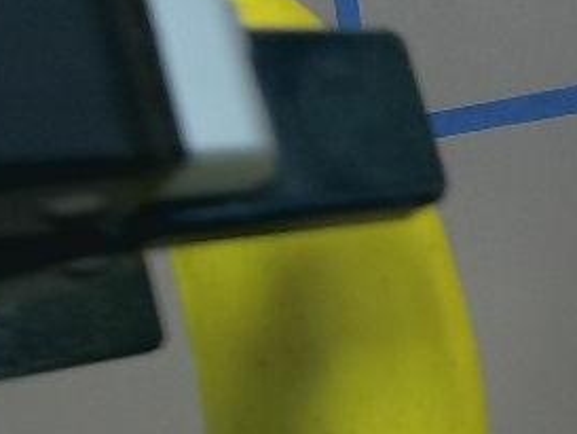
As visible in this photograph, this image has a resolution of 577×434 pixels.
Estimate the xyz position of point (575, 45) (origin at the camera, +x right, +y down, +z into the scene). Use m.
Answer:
(0.104, -0.062, 0.354)

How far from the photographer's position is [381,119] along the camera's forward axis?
9.6 centimetres

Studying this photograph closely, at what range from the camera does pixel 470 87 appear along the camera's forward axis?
37.1 centimetres

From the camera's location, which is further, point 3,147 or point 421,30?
point 421,30

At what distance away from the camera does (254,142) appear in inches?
3.11

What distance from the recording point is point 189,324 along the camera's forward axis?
13.0 centimetres

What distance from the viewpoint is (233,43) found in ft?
0.266

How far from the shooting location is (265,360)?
0.122 meters

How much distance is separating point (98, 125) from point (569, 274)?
0.311 metres

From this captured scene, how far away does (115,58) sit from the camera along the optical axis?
66 mm

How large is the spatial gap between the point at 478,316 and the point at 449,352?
253mm

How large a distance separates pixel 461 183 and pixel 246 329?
0.260 metres

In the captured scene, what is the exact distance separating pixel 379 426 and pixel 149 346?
0.047 meters

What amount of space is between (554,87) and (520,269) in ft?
0.221

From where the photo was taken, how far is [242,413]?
125 mm

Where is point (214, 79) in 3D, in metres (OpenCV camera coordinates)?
(-0.006, -0.011, 0.078)

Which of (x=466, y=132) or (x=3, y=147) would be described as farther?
(x=466, y=132)

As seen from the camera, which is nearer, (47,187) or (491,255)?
(47,187)

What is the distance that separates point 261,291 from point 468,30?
0.273 meters

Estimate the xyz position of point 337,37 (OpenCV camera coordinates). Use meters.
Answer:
(0.005, -0.018, 0.096)

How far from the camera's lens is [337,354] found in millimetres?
118
